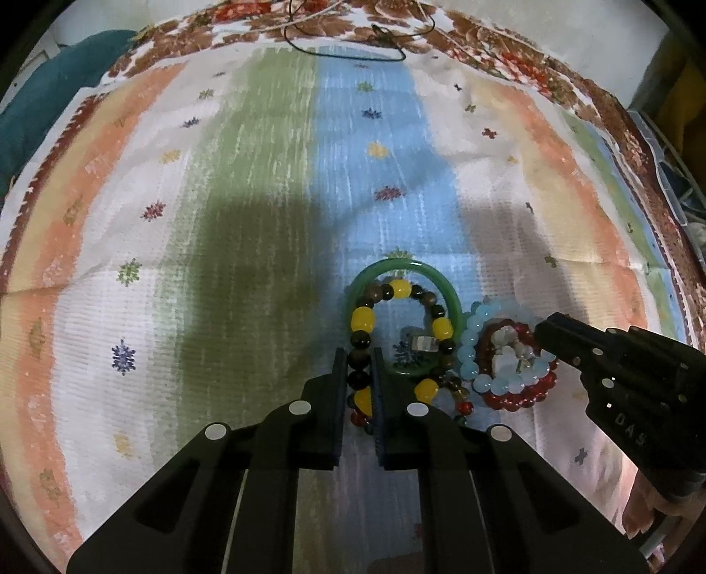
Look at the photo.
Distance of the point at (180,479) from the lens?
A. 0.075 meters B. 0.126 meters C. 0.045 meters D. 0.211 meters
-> C
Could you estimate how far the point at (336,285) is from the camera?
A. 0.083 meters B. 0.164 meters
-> B
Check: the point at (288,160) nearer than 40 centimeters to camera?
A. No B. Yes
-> B
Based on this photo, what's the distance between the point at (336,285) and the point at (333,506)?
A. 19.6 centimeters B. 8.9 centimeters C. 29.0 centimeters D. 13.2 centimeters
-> D
